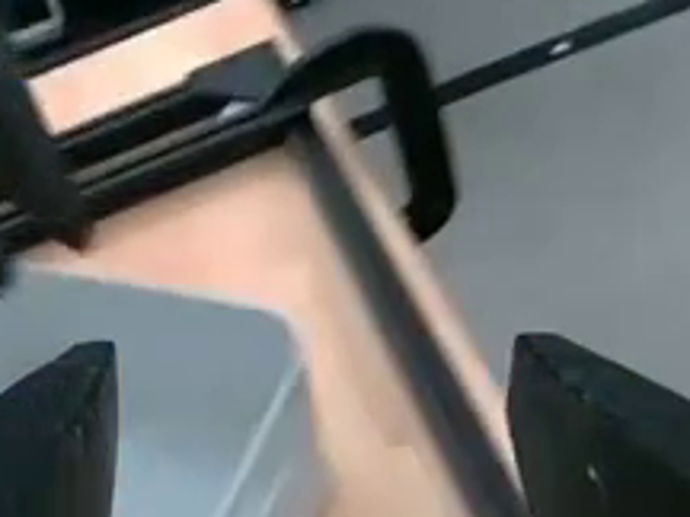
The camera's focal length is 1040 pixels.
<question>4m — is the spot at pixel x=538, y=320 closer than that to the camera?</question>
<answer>yes</answer>
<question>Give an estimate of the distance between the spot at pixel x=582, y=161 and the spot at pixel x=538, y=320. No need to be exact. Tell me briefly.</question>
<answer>Approximately 0.3m.</answer>
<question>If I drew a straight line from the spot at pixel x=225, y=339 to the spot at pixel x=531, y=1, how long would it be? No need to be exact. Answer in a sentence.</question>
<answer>I'd say 1.8m.</answer>
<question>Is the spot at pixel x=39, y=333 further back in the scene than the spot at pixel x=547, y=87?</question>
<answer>no</answer>
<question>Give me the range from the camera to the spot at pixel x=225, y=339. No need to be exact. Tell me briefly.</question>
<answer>0.4m, roughly.</answer>
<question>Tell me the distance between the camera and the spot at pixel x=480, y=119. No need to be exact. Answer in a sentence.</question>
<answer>Its depth is about 1.9m.</answer>
